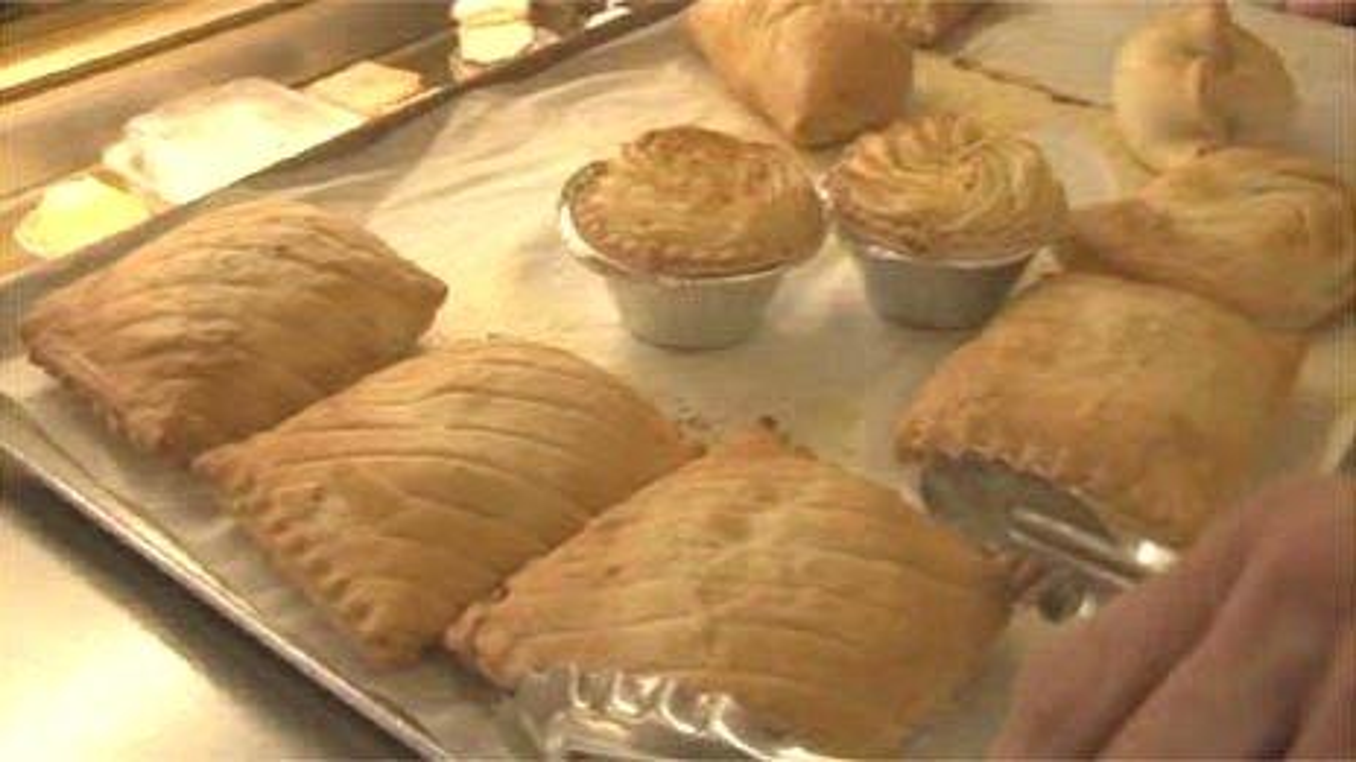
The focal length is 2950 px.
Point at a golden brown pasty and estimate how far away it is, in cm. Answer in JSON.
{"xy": [758, 597], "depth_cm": 73.3}
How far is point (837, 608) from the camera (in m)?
0.733
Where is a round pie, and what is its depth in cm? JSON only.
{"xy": [699, 205], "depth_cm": 91.3}
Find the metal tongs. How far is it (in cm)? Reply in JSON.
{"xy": [641, 719], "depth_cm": 70.2}
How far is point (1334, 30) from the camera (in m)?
1.170
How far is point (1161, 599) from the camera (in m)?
0.579
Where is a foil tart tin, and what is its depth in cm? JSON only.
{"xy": [676, 296], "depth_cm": 90.0}
